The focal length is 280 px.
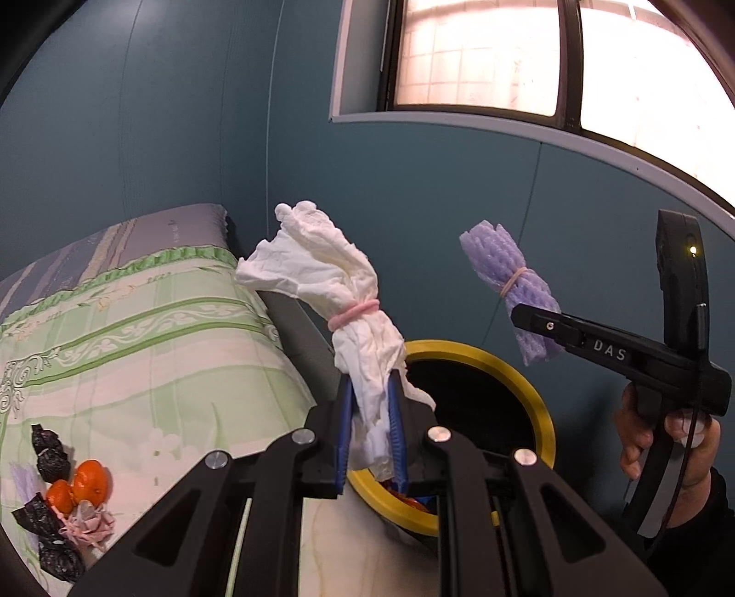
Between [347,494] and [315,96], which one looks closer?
[347,494]

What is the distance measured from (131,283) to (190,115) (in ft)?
3.699

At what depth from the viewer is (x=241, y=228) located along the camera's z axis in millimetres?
1514

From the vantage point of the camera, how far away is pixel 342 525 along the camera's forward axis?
0.695 feet

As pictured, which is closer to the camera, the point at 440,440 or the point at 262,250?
the point at 440,440

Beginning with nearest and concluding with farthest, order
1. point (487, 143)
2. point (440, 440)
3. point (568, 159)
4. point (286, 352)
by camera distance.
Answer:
1. point (440, 440)
2. point (568, 159)
3. point (487, 143)
4. point (286, 352)

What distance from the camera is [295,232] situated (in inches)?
5.07

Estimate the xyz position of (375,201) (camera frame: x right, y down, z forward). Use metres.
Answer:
(0.021, -0.274, 0.663)

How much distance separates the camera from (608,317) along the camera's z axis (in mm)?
279

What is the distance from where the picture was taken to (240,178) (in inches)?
52.95

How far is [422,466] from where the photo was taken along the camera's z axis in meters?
0.068

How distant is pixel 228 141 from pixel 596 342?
65.60 inches

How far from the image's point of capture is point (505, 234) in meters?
0.202

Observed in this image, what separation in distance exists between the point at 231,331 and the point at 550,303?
422 millimetres

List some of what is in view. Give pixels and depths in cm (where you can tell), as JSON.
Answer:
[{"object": "green patterned cover", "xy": [137, 348], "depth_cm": 34.4}, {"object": "purple roll", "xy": [510, 285], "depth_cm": 20.2}, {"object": "yellow-rimmed trash bin", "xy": [528, 391], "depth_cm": 33.2}, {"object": "window", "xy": [505, 60]}]

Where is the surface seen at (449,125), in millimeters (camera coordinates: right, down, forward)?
(149, -337, 413)

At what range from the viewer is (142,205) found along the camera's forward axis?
1.079 meters

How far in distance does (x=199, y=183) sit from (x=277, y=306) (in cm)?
83.0
